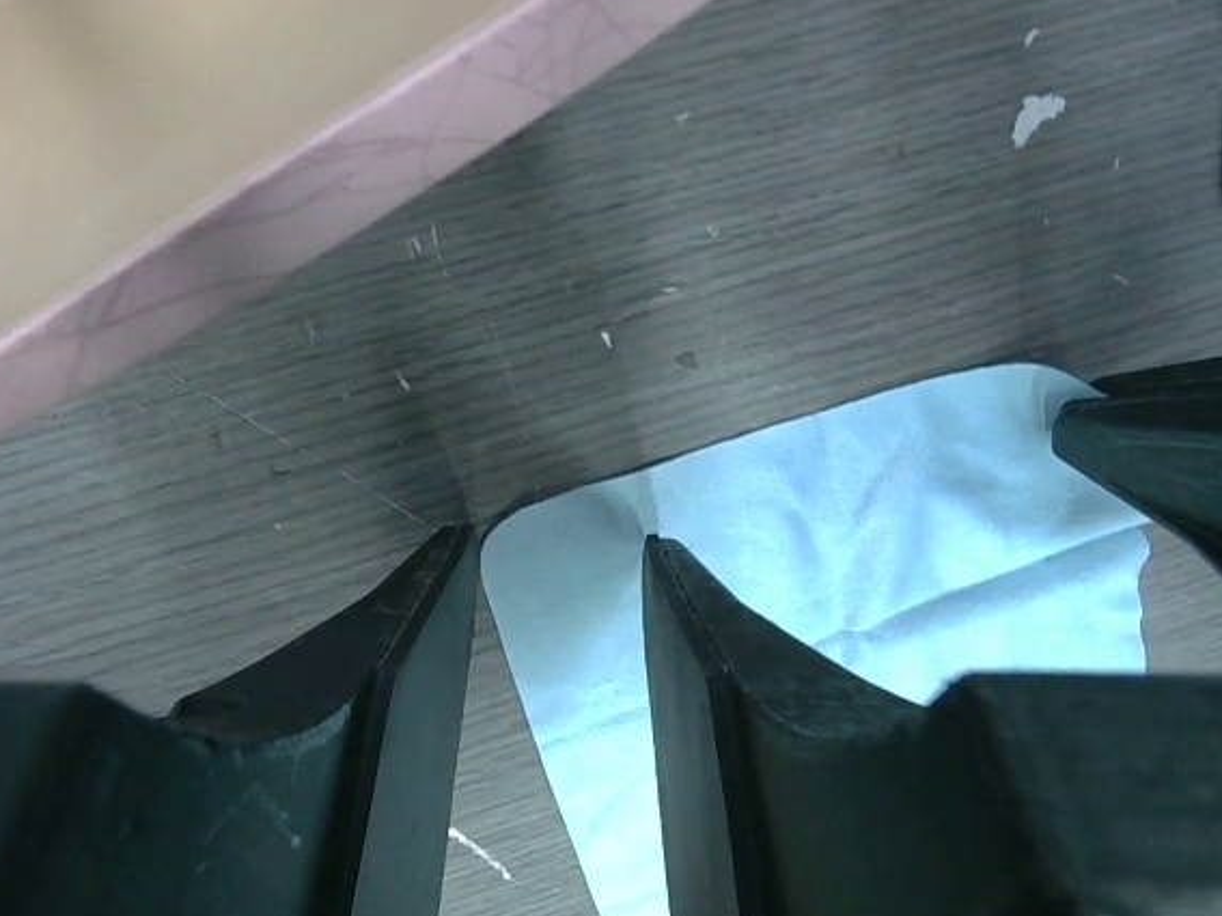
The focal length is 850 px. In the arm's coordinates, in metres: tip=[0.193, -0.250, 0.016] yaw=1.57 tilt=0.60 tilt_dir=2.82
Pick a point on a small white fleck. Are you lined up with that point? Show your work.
Small white fleck: pixel (1037, 108)
Spot straight below the gripper: (549, 537)
Gap right in the picture: about 0.084 m
Gap up in the picture: about 0.074 m
Picture right, in the arm's axes = (cos(yaw), sin(yaw)) = (cos(1.57), sin(1.57)) = (0.001, 1.000)
Picture up, in the arm's axes = (-sin(yaw), cos(yaw)) = (-1.000, 0.001)
Move = gap right * picture right + gap up * picture up = 0.084 * (0.001, 1.000) + 0.074 * (-1.000, 0.001) = (-0.074, 0.084) m
Goal = tip + move = (0.193, -0.250) + (-0.074, 0.084) = (0.119, -0.166) m
Length of the move = sqrt((-0.074)^2 + 0.084^2) = 0.112 m
Lined up (within 0.02 m)? 0.112 >= 0.02, so no
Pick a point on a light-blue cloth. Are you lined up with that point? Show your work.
Light-blue cloth: pixel (908, 529)
Spot straight below the gripper: (549, 537)
Gap right in the picture: about 0.072 m
Gap up in the picture: about -0.004 m
Picture right, in the arm's axes = (cos(yaw), sin(yaw)) = (cos(1.57), sin(1.57)) = (0.001, 1.000)
Picture up, in the arm's axes = (-sin(yaw), cos(yaw)) = (-1.000, 0.001)
Move = gap right * picture right + gap up * picture up = 0.072 * (0.001, 1.000) + (-0.004) * (-1.000, 0.001) = (0.004, 0.072) m
Goal = tip + move = (0.193, -0.250) + (0.004, 0.072) = (0.197, -0.178) m
Length of the move = sqrt(0.004^2 + 0.072^2) = 0.072 m
Lined up (within 0.02 m)? 0.072 >= 0.02, so no
